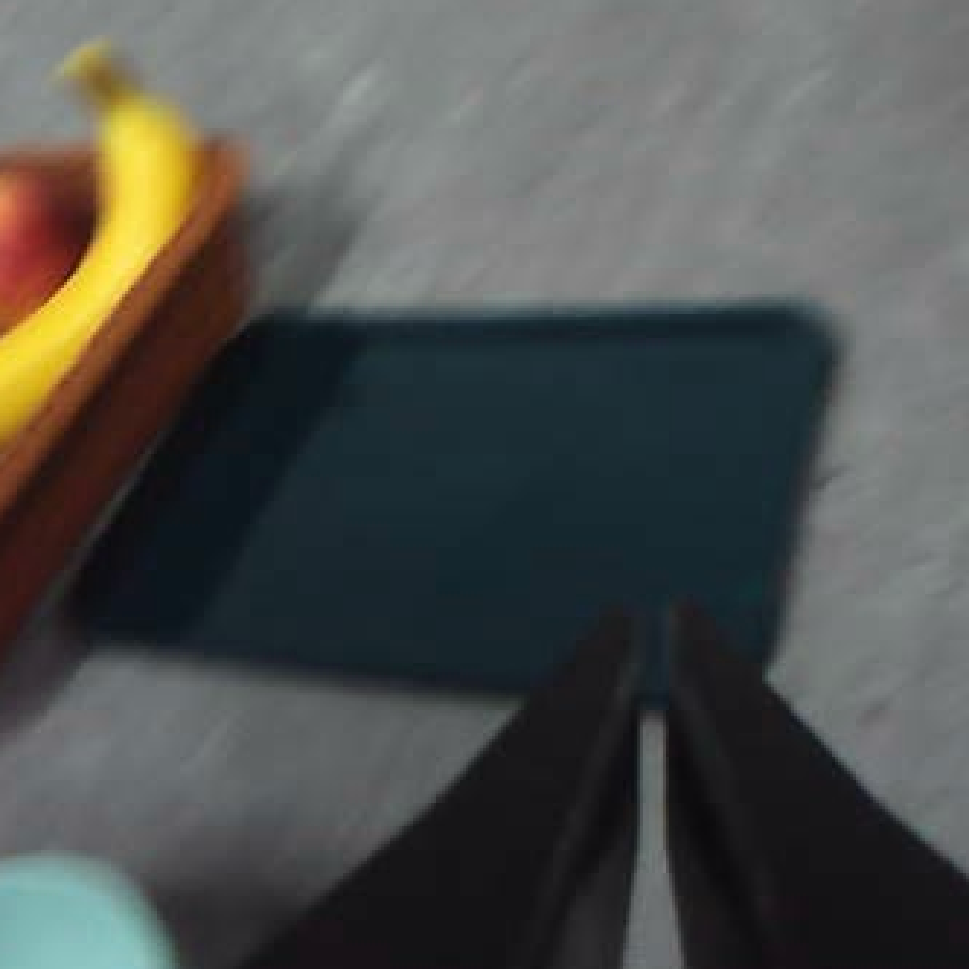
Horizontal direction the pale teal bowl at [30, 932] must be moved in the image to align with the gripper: right.
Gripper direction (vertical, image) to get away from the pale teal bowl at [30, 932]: up.
